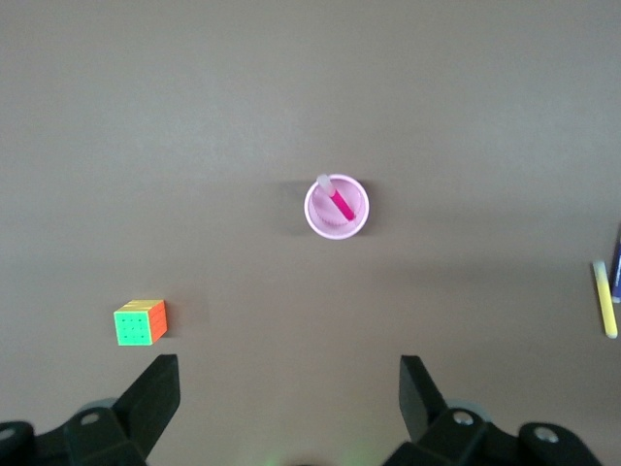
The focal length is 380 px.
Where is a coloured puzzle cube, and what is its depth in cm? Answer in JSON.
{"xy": [141, 319], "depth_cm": 62.0}
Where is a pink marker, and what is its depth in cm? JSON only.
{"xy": [324, 182], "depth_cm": 50.7}
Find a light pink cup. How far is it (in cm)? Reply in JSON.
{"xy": [324, 217], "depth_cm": 62.0}
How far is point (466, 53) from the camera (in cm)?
56.8
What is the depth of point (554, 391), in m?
0.650
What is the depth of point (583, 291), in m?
0.617
